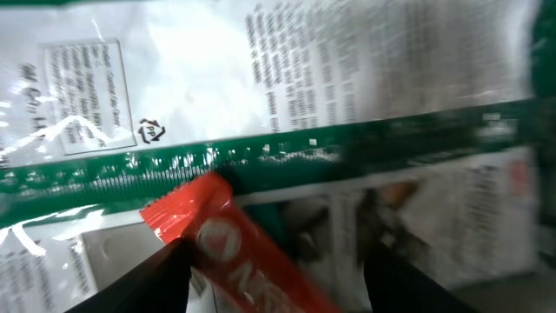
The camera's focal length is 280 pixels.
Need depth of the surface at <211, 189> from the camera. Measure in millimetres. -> 92
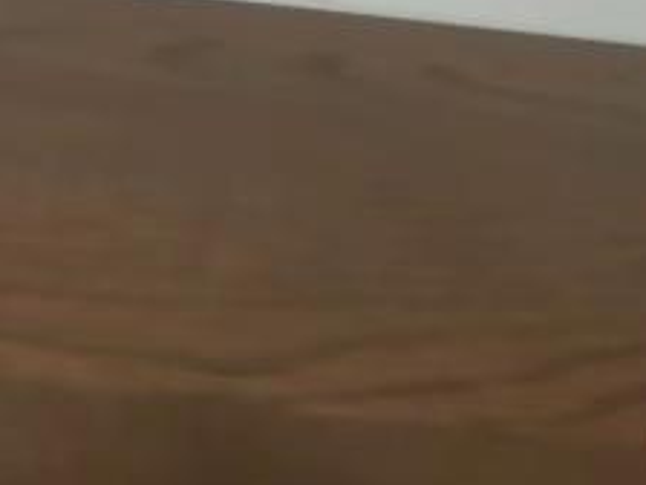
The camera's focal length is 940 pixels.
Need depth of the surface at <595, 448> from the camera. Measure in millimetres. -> 346
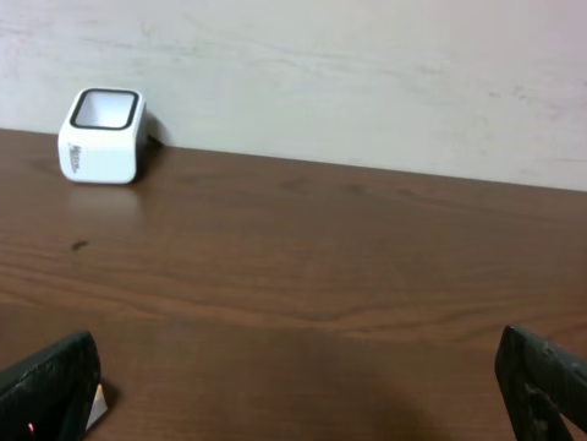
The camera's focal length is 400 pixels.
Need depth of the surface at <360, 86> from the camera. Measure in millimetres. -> 551
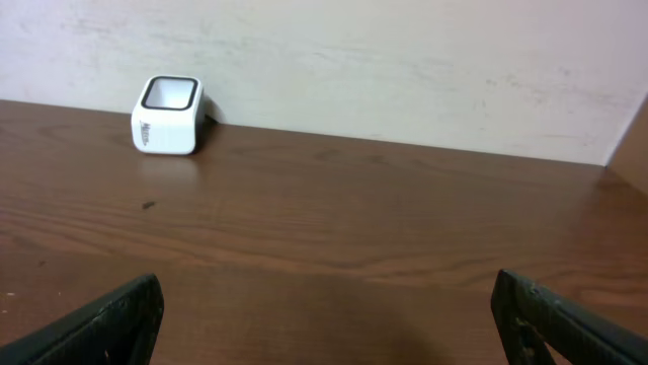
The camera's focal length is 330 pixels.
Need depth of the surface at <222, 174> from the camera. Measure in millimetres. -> 456
